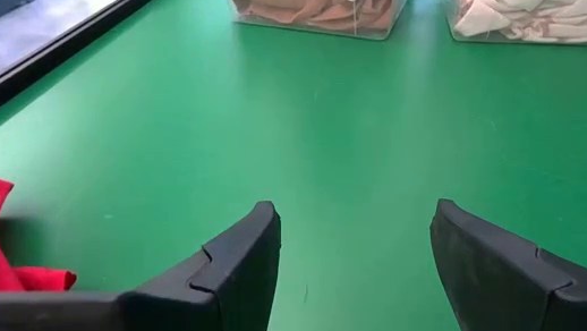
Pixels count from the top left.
Input: I'd like the distance from the camera to the point at (252, 298). Use cm. No need to be exact. Return JSON.
Output: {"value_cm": 8}
Input: Is the point at (556, 18) less than 71cm away from where the picture was taken? Return JSON.
Output: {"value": true}
Input: How far away from the viewer does the point at (41, 32) sit? Use cm. No need to be exact. Return JSON.
Output: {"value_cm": 290}
Input: What's the range from the camera to the point at (315, 230)? Use cm. No need to be exact. Return JSON.
Output: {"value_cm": 24}
